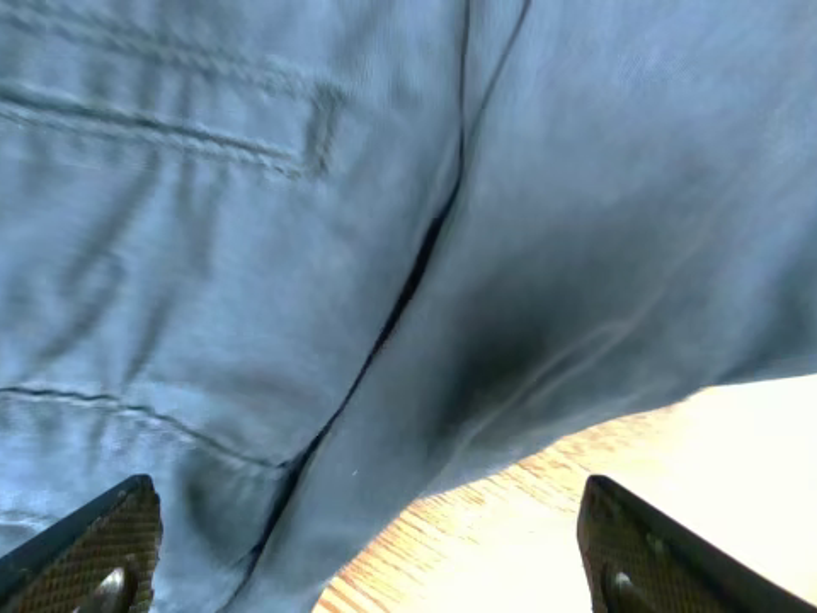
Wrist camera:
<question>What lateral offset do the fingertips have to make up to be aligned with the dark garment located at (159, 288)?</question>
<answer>left 4.0 cm</answer>
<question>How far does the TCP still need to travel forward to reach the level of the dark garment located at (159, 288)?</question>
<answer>2.5 cm</answer>
